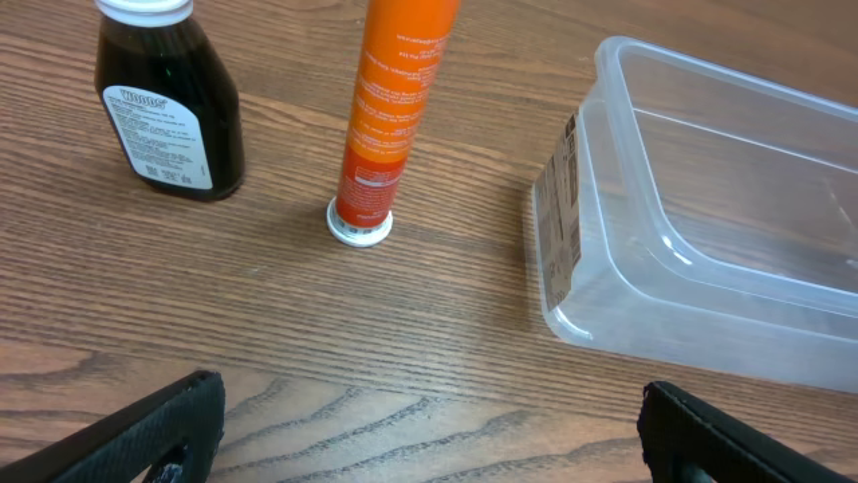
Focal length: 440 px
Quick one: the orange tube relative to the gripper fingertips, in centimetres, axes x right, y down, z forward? (-0.5, -9.8, 3.3)
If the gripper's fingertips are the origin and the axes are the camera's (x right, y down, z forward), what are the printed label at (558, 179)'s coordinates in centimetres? (6.8, -6.7, 13.3)
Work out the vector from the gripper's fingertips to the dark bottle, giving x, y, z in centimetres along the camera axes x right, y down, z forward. (-9.6, -9.0, 6.2)
